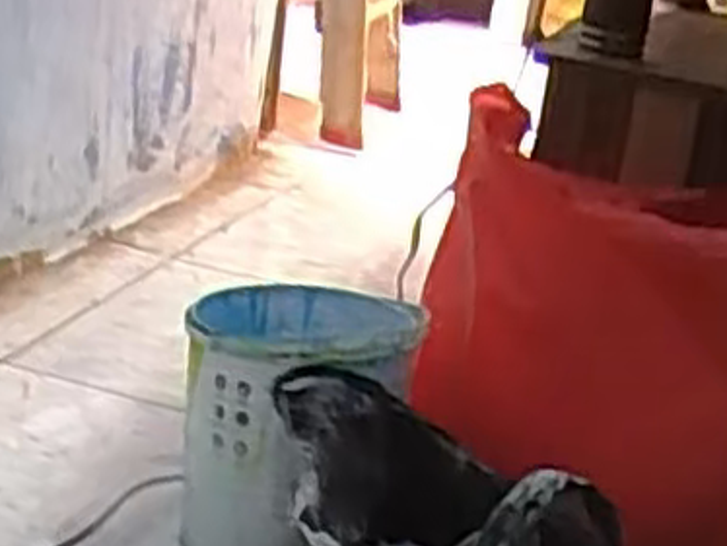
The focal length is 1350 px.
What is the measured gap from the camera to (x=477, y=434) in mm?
1086

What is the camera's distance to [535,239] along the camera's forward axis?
1.073m

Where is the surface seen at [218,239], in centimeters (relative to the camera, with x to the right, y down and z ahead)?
(-20.5, -4.7, 190.4)

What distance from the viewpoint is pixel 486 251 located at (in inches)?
42.58

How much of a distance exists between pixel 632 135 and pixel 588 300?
0.256 m

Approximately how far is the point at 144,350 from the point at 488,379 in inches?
19.36

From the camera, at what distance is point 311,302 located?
1114mm

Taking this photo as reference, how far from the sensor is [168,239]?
1.866 meters

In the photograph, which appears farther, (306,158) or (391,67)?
(391,67)

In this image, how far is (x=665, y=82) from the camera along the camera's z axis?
1.176 meters

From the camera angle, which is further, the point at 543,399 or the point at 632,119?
the point at 632,119

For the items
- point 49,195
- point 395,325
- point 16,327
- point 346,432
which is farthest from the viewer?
point 49,195

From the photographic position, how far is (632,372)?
41.95 inches

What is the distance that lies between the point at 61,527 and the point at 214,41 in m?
1.260

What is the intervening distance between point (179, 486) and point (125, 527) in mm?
72

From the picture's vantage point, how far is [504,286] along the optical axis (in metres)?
1.081

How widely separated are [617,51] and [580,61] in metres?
0.034

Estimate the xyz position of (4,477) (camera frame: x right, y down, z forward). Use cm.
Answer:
(-31.3, 17.8, 115.5)

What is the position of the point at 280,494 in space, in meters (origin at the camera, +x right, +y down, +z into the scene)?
(-0.061, 0.164, 0.988)

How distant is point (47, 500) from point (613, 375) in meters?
0.486

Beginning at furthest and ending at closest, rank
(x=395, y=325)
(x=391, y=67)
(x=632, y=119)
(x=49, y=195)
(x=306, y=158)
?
(x=391, y=67) > (x=306, y=158) > (x=49, y=195) > (x=632, y=119) > (x=395, y=325)

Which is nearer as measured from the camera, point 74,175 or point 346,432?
point 346,432

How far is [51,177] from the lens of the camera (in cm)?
171.3
